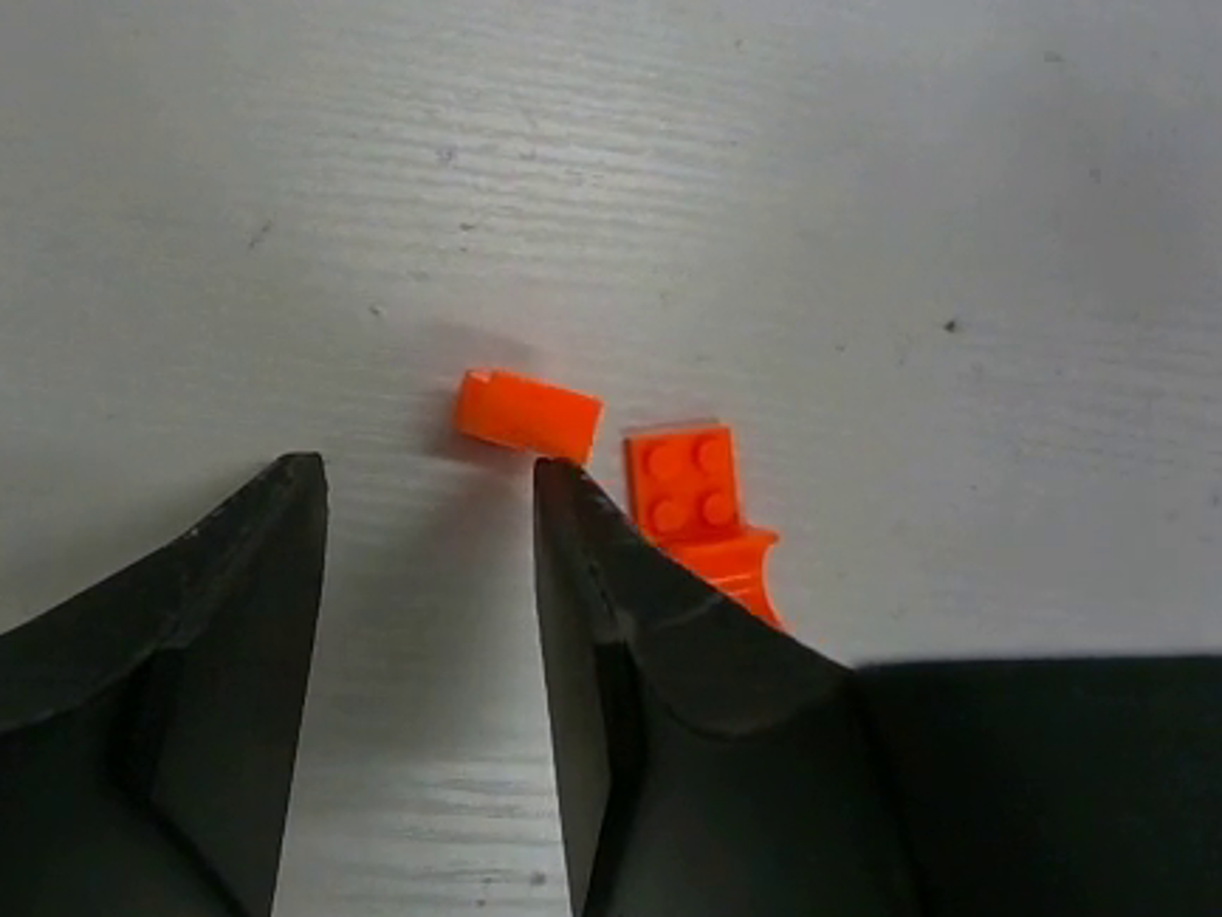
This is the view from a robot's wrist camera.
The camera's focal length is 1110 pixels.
The estimated depth of the orange-red lego at x=500, y=407 from the camera is 6 inches.
